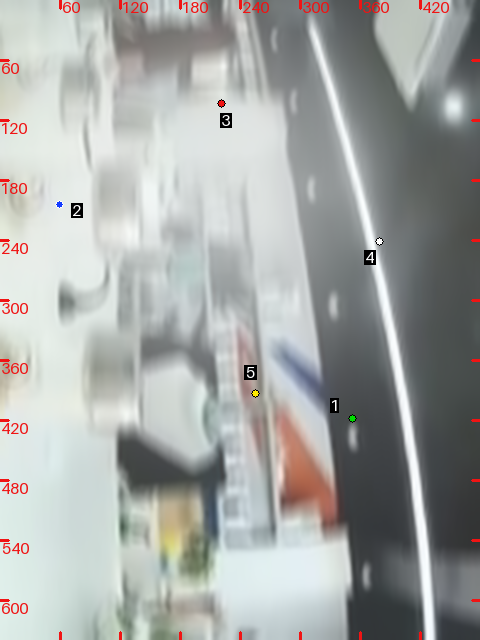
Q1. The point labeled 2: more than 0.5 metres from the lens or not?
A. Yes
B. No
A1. B. No

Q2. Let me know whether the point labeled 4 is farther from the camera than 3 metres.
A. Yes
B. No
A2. A. Yes

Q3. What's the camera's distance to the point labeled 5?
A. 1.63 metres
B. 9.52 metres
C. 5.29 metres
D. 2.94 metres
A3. C. 5.29 metres

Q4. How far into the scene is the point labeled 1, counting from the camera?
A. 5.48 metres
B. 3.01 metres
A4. A. 5.48 metres

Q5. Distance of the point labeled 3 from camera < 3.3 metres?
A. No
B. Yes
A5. A. No

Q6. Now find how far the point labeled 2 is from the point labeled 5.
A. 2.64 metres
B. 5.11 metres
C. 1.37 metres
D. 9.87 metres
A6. B. 5.11 metres

